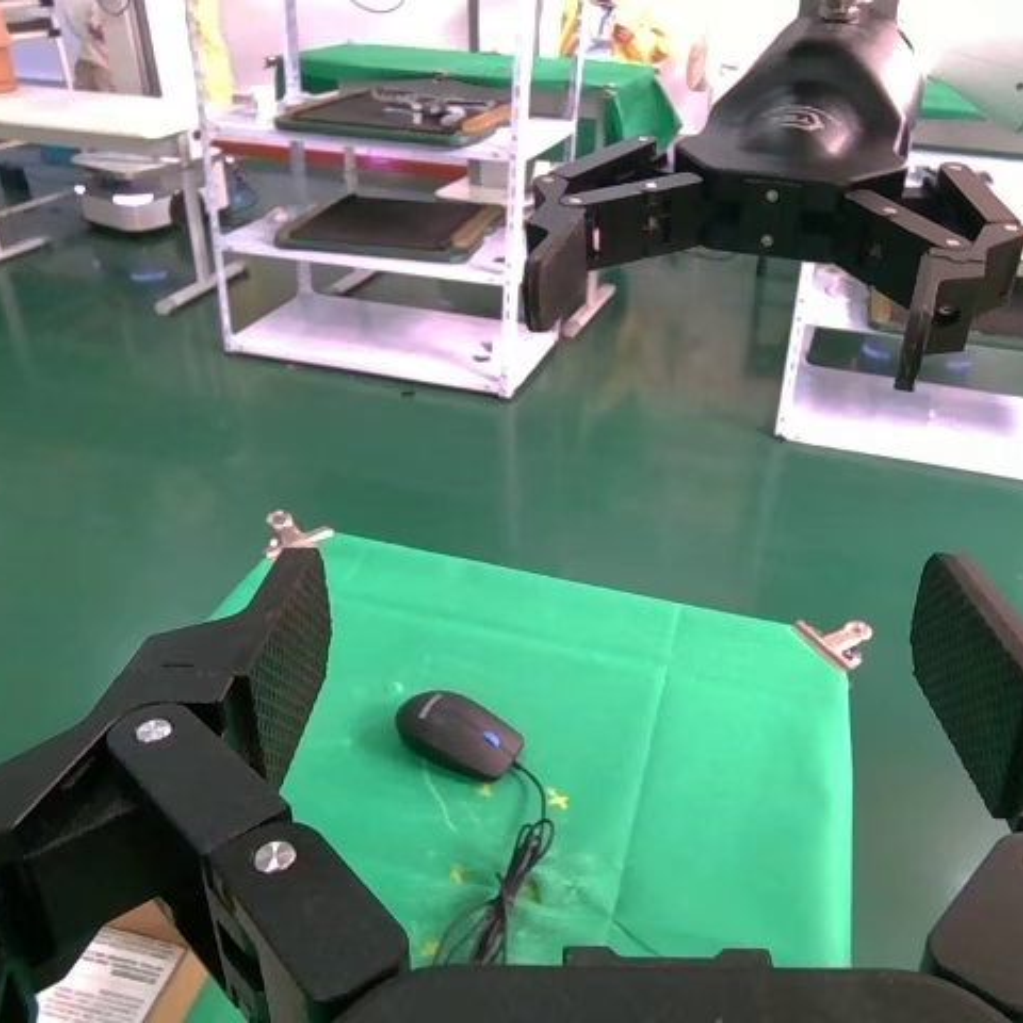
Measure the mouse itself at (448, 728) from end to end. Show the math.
Actual size ≈ 10.0 cm
Endpoints: (403, 706), (511, 760)
Size in pixels = sqrt((511 - 403)^2 + (760 - 706)^2) = 121 px
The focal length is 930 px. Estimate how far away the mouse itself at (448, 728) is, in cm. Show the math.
Distance from the camera = focal length * actual size / size in pixels = 930 * 10.0 / 121 = 76.9 cm
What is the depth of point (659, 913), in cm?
63.3
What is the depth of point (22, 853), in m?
0.093
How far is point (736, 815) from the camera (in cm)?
70.9
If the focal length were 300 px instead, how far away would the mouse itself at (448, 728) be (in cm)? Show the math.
Distance from the camera = focal length * actual size / size in pixels = 300 * 10.0 / 121 = 24.8 cm
